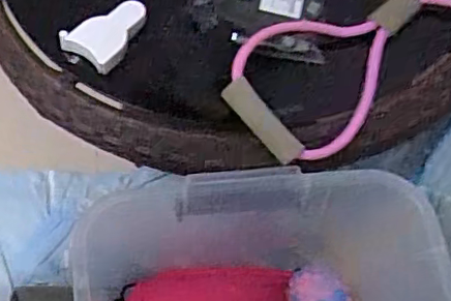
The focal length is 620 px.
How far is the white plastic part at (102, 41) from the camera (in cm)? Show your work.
Endpoints: (60, 48), (146, 8)
Actual size ≈ 9.9 cm
Size in pixels = √((146 - 60)² + (48 - 8)²) = 95 px
Distance from the camera = focal length · actual size / size in pixels = 620 · 9.9 / 95 = 64.6 cm
